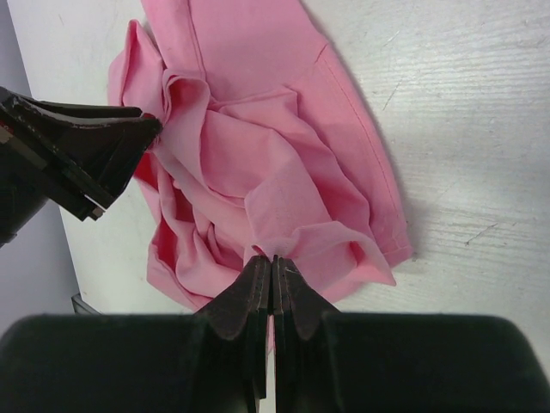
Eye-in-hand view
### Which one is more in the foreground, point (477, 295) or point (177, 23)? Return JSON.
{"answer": "point (477, 295)"}

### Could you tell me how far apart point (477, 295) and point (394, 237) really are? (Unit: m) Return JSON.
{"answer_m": 0.060}

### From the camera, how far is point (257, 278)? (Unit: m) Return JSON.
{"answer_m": 0.108}

